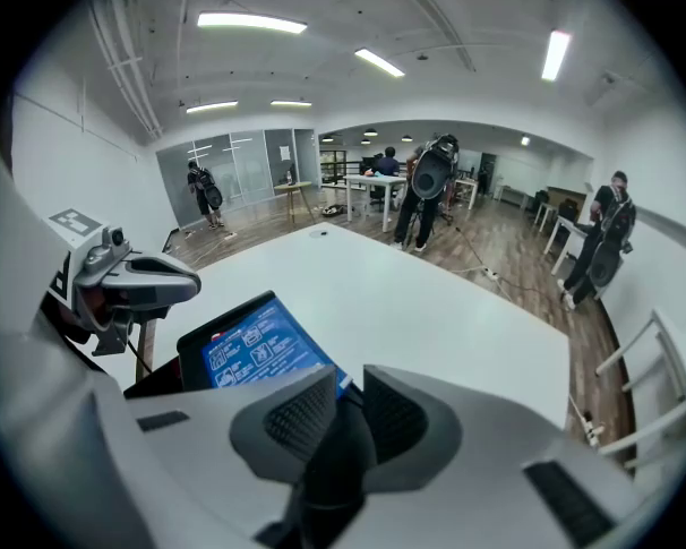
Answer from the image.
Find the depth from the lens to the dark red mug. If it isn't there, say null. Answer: null
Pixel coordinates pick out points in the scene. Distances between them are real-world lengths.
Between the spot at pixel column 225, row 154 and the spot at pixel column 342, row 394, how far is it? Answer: Around 577.0 centimetres
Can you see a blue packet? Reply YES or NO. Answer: YES
